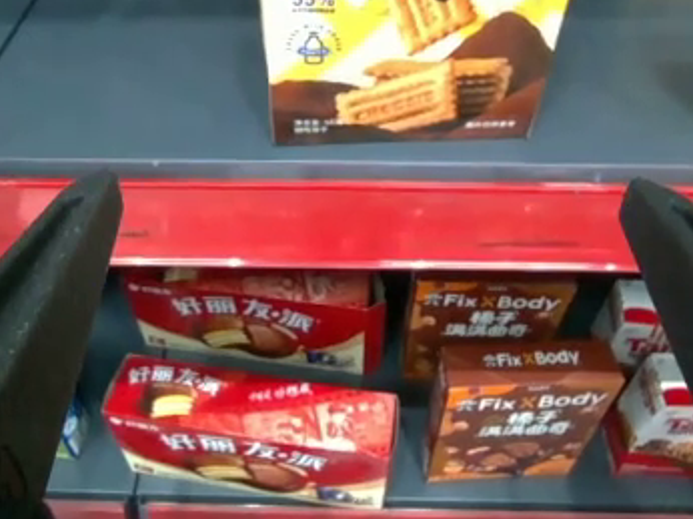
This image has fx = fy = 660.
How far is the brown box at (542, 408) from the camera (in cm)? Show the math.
Actual span ~ 14.0 cm
Edge pixels: (431, 412), (607, 407)
Span in pixels = sqrt((607 - 431)**2 + (412 - 407)**2) = 176 px
Depth = focal length * actual span / span in pixels = 660 * 14.0 / 176 = 52.5 cm
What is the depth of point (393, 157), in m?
0.291
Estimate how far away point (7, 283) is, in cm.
9.1
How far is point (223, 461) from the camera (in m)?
0.558
